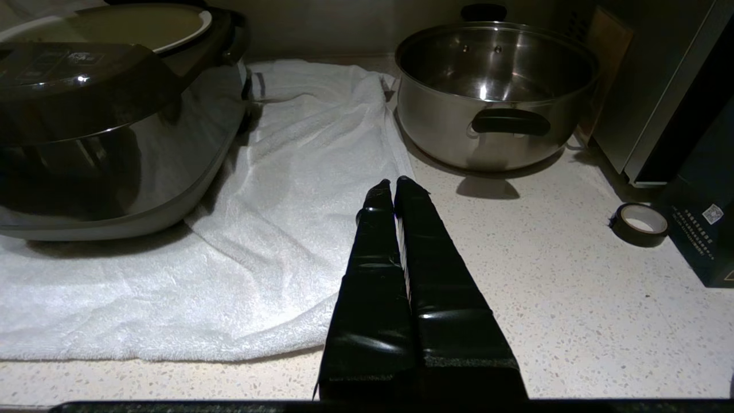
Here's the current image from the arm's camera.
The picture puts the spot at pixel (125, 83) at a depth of thirty centimetres.
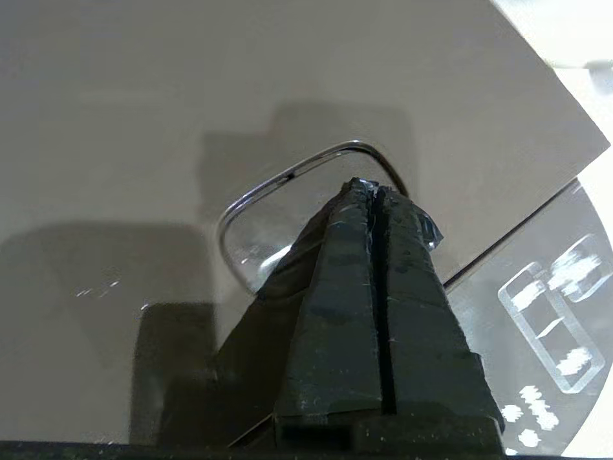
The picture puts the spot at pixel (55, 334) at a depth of thirteen centimetres.
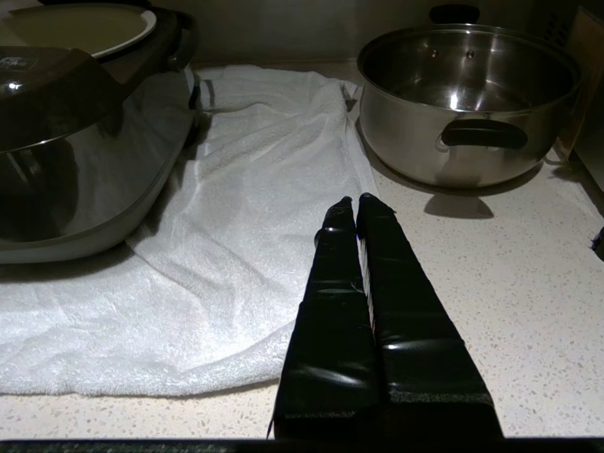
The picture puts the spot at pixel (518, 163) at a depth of forty-three centimetres.
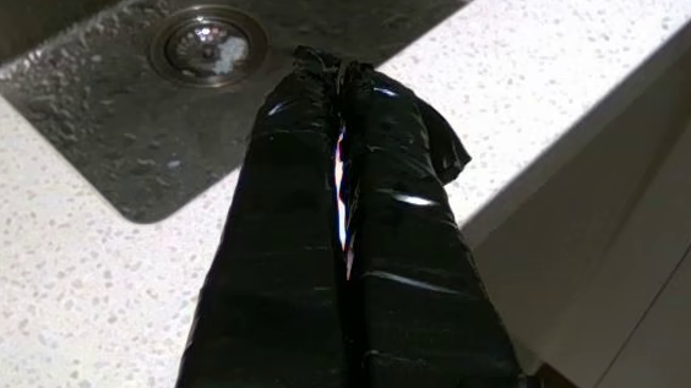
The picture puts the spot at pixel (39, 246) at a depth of thirty-six centimetres.
